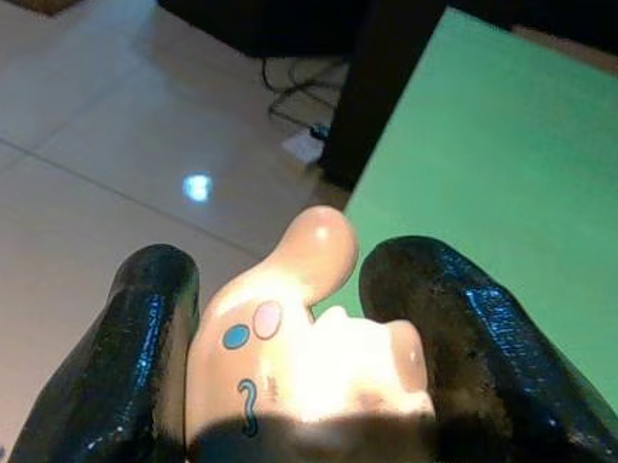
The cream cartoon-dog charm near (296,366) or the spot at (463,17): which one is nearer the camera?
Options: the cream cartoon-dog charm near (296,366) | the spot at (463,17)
the cream cartoon-dog charm near (296,366)

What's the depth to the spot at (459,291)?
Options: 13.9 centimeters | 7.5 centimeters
7.5 centimeters

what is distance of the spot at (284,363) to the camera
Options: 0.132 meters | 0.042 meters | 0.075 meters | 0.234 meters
0.075 meters

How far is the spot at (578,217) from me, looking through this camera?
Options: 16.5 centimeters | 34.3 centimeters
34.3 centimeters

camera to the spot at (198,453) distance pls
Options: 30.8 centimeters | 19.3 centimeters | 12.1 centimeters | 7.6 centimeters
7.6 centimeters

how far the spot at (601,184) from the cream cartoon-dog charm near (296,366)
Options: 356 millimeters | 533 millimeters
356 millimeters

